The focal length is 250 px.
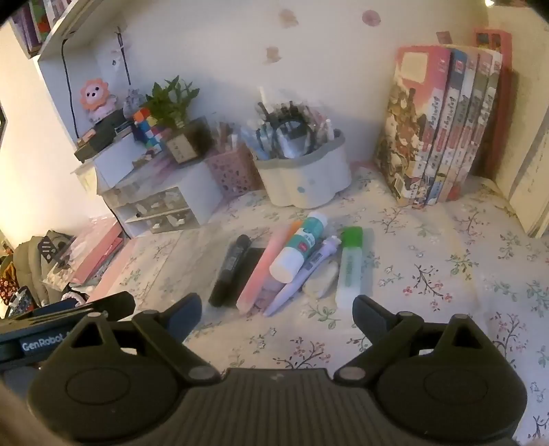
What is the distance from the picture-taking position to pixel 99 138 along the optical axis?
0.378 m

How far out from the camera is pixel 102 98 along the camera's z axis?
38.0 centimetres

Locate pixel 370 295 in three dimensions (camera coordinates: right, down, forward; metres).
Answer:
(0.095, 0.058, 0.243)

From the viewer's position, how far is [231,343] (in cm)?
25.5

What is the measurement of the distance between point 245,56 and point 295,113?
6.81 inches

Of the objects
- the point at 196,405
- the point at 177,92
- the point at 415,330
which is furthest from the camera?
the point at 177,92

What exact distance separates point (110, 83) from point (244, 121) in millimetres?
343

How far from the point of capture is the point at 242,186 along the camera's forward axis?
0.499 metres

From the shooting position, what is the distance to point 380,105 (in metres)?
0.379

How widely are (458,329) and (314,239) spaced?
0.246 meters

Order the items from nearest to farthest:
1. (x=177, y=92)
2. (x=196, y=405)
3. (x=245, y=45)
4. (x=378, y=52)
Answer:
(x=196, y=405), (x=378, y=52), (x=245, y=45), (x=177, y=92)

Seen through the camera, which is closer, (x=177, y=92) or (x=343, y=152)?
(x=343, y=152)

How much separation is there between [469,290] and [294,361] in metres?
0.189

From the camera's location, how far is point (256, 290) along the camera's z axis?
28.6 cm

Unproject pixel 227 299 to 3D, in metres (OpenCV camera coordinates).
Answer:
(-0.060, 0.076, 0.305)

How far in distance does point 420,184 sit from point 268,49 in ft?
1.096

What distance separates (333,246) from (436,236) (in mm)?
131

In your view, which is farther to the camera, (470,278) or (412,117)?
(412,117)

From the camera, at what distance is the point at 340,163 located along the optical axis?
36.8 cm

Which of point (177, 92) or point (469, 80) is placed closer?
point (469, 80)

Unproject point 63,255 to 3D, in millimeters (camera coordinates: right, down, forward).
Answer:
(-708, 59, 630)

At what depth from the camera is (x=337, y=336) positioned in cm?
22.4

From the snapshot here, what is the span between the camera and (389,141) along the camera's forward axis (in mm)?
368
